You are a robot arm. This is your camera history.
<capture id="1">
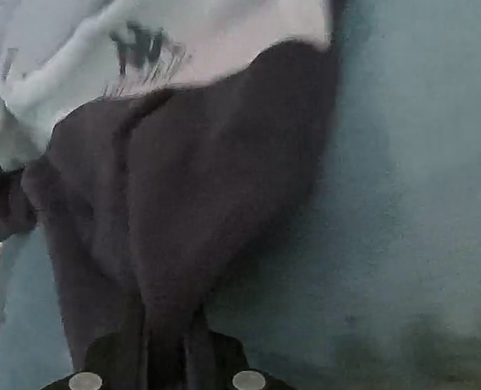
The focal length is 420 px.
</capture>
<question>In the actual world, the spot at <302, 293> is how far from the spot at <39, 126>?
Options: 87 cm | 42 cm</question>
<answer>42 cm</answer>
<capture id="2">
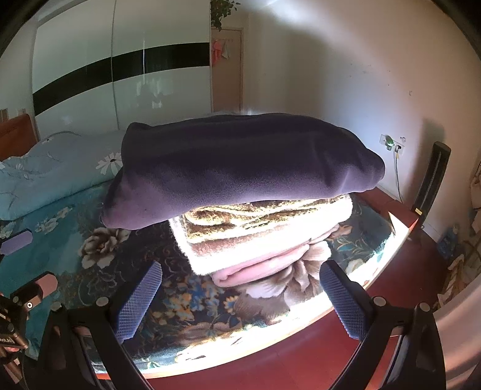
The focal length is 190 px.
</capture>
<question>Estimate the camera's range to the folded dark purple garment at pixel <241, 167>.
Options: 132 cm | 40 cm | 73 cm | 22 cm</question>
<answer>22 cm</answer>
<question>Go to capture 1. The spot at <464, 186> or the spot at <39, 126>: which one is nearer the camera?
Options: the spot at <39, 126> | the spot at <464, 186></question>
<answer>the spot at <464, 186></answer>
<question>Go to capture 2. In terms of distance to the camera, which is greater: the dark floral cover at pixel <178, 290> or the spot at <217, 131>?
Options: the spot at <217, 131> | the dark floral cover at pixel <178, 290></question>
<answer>the dark floral cover at pixel <178, 290></answer>
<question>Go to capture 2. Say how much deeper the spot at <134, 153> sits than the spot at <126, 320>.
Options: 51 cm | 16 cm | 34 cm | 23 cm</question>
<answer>16 cm</answer>
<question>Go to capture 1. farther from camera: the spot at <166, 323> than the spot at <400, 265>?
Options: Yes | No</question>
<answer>No</answer>
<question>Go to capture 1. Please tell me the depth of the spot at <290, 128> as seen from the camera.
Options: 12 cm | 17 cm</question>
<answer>17 cm</answer>
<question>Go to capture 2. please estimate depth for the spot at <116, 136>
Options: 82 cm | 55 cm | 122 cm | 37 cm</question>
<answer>122 cm</answer>
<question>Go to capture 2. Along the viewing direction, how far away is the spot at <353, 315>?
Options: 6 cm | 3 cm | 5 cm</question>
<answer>6 cm</answer>
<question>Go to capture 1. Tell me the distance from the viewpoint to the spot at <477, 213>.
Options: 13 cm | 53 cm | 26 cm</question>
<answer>13 cm</answer>
